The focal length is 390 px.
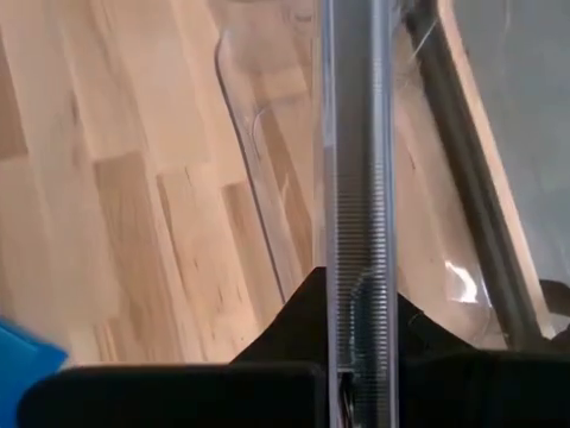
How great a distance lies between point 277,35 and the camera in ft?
1.03

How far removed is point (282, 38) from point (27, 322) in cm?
29.2

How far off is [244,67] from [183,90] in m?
0.05

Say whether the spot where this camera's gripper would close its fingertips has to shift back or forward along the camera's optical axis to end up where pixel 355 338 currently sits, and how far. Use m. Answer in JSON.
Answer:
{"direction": "back", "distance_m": 0.044}

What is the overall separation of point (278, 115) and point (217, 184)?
0.240 ft

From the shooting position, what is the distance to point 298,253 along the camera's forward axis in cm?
29.6

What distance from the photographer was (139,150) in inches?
11.83

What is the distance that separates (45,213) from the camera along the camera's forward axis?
29.3 centimetres

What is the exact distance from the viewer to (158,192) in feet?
0.98

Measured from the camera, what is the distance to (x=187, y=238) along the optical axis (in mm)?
295

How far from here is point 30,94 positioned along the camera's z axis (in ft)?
0.99

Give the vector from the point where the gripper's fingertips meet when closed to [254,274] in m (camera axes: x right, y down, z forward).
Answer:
(-0.037, 0.027, 0.185)

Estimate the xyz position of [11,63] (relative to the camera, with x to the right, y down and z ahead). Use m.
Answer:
(-0.213, -0.117, 0.304)

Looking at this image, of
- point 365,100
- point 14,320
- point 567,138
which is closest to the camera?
point 365,100

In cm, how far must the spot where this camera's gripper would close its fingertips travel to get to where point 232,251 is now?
19.4

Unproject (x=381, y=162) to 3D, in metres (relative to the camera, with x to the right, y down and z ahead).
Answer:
(0.017, -0.009, 0.068)

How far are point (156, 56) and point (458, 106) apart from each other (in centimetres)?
24.5

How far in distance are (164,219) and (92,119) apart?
9.7cm

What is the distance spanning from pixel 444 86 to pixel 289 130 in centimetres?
13.1

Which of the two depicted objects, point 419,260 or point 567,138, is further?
point 567,138

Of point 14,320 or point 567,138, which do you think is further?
point 567,138

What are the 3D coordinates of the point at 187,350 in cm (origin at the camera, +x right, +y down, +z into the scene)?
(-7.2, 10.1, 28.6)

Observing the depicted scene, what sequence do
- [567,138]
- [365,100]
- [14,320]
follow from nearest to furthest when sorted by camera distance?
[365,100] < [14,320] < [567,138]

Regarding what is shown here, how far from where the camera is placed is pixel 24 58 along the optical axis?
305mm

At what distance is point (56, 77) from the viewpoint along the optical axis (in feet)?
1.00

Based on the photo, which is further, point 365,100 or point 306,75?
point 306,75

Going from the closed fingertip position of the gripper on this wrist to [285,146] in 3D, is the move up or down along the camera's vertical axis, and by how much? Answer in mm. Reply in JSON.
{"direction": "up", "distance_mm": 72}
